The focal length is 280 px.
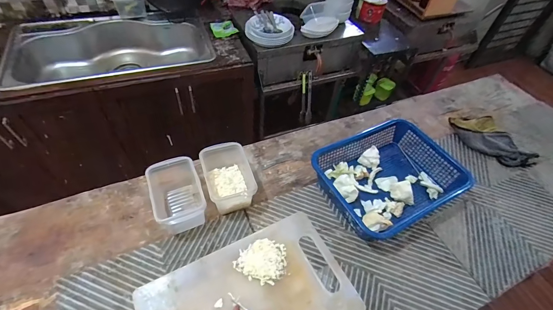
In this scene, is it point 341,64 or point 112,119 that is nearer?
point 112,119

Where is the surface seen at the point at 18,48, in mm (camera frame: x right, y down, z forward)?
(-1109, -457, 1209)

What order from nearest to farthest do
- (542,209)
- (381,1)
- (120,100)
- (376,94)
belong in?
(542,209), (120,100), (381,1), (376,94)

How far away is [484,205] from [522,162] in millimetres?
223

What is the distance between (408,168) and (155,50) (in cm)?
139.7

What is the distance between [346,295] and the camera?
572 mm

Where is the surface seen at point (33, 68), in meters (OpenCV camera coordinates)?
(-1.105, -0.392, 1.278)

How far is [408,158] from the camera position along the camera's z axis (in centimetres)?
80.4

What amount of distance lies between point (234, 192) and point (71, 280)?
14.44 inches

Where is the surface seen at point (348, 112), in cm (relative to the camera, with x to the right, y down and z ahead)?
(44.6, -26.3, 175.8)

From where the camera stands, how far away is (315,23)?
1.298 m

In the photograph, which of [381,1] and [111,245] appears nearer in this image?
[111,245]

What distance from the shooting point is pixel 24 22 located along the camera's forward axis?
133.4 cm

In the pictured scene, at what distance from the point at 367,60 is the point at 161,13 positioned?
1.087 meters

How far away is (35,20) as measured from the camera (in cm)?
134.9

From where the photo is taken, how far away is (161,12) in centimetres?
144.1

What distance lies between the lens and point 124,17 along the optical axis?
1395 mm

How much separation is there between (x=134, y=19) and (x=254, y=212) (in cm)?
128.3

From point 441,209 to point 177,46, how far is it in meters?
1.470

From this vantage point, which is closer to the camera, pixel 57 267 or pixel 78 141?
pixel 57 267

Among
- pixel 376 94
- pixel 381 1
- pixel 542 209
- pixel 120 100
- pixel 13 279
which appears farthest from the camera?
pixel 376 94

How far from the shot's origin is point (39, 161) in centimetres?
124.3

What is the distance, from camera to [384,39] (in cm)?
149.3
